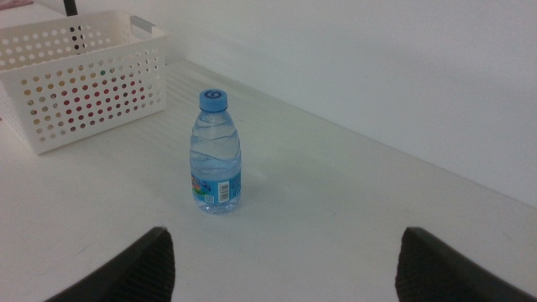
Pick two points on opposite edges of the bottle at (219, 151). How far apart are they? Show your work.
Physical size ≈ 6.1 cm
Opposite edges: (190, 151), (240, 151)
Size in the image = 240 - 190 = 50 px
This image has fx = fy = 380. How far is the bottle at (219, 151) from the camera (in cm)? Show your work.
Depth = focal length · physical size / size in the image = 380 · 6.1 / 50 = 46.4 cm
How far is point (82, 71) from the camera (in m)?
0.556
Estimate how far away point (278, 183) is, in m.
0.575
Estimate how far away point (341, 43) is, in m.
0.649
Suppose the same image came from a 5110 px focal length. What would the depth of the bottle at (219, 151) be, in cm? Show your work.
Depth = focal length · physical size / size in the image = 5110 · 6.1 / 50 = 623.4 cm
